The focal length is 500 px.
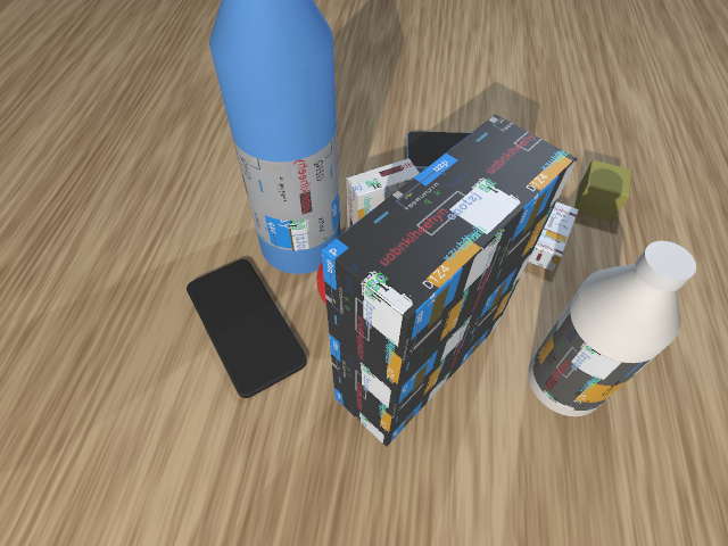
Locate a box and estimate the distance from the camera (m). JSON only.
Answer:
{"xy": [435, 270], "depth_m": 0.259}

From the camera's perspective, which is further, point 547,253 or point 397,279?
point 547,253

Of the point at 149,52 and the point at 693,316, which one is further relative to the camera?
the point at 149,52

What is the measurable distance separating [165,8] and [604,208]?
755mm

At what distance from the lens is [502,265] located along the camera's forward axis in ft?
1.091

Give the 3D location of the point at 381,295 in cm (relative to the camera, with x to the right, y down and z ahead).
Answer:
(0.9, 1.1, 24.9)

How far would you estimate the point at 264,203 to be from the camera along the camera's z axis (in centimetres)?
44.0

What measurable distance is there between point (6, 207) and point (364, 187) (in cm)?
41.8

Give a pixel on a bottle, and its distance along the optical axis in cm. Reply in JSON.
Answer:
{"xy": [611, 330], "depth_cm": 33.3}

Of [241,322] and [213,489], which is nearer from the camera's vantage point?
[213,489]

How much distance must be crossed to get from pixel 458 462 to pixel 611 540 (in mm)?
125

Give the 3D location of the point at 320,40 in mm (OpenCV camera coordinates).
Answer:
(-30, -160, 340)

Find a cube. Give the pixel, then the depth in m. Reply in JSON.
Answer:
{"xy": [603, 190], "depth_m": 0.539}

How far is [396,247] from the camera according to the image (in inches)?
10.51

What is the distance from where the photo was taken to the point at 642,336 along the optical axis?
32.7 cm

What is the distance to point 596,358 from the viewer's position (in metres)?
0.356

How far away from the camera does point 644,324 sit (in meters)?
0.323

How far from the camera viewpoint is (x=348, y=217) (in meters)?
0.544

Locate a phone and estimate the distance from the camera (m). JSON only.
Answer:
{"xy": [246, 328], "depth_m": 0.474}

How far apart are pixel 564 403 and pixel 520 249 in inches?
6.25

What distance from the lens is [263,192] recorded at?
0.429 meters
